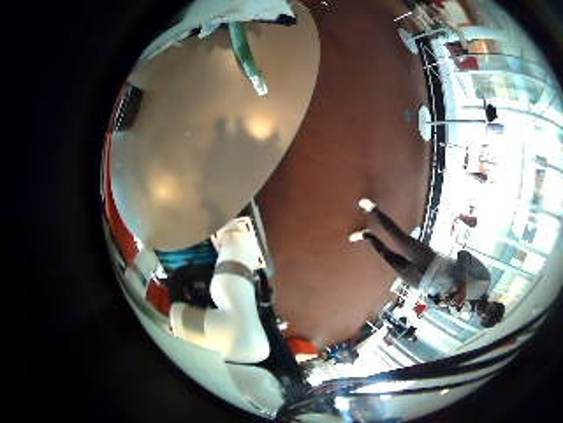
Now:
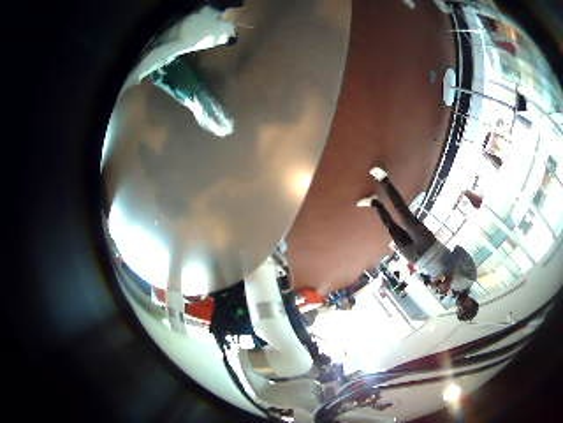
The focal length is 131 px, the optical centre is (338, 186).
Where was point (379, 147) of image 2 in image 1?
[365, 180]
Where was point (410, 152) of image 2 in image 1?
[397, 186]
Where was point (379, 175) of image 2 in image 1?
[368, 205]
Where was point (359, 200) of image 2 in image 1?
[351, 234]
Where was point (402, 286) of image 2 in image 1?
[410, 331]
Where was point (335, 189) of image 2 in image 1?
[326, 220]
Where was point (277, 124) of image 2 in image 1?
[285, 99]
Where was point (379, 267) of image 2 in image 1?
[382, 315]
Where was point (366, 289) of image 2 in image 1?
[370, 341]
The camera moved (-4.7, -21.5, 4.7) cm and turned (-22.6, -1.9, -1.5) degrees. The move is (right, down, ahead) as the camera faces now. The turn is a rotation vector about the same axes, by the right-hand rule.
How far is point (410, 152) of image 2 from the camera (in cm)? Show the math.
Same point in image 1: (397, 186)
Lens distortion: too large to triangulate
Depth: about 159.0 cm
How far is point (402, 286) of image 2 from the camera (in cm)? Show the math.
Same point in image 1: (410, 331)
Lens distortion: too large to triangulate
Depth: about 330.6 cm
